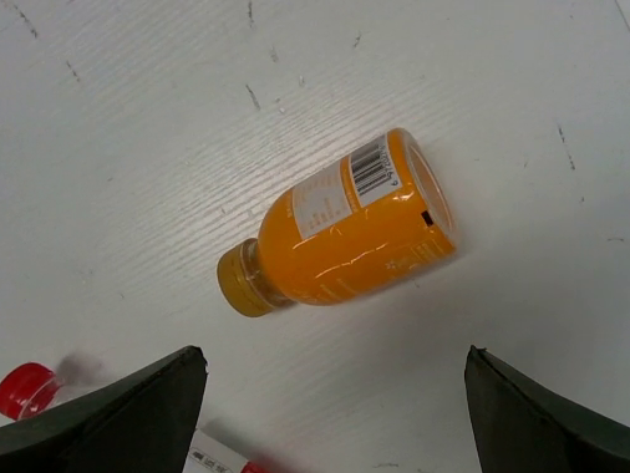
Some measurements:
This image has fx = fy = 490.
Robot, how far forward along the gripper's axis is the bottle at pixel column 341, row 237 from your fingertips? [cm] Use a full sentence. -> Projected onto the approach axis, the distance from the fingertips to the bottle at pixel column 341, row 237 comes to 7.4 cm.
